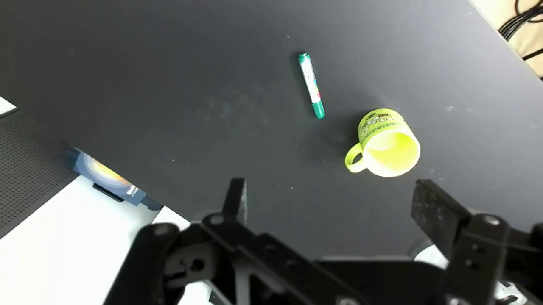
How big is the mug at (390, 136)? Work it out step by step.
Actual span: about 11.3 cm
Edge pixels: (375, 174), (400, 114)
Span in pixels = sqrt((400 - 375)^2 + (174 - 114)^2) = 65 px
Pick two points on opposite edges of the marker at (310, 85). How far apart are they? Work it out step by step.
Actual span: about 12.1 cm
Edge pixels: (302, 53), (320, 118)
Span in pixels = sqrt((320 - 302)^2 + (118 - 53)^2) = 67 px
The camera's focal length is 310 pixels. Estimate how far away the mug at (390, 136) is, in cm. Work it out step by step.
Distance = focal length * actual span / span in pixels = 310 * 11.3 / 65 = 53.9 cm
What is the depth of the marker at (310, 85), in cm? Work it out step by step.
Distance = focal length * actual span / span in pixels = 310 * 12.1 / 67 = 56.0 cm
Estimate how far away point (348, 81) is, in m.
0.547
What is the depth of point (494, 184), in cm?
60.7
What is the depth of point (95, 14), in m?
0.546
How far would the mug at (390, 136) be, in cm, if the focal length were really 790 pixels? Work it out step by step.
Distance = focal length * actual span / span in pixels = 790 * 11.3 / 65 = 137.3 cm
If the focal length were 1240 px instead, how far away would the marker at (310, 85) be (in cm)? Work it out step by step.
Distance = focal length * actual span / span in pixels = 1240 * 12.1 / 67 = 223.9 cm
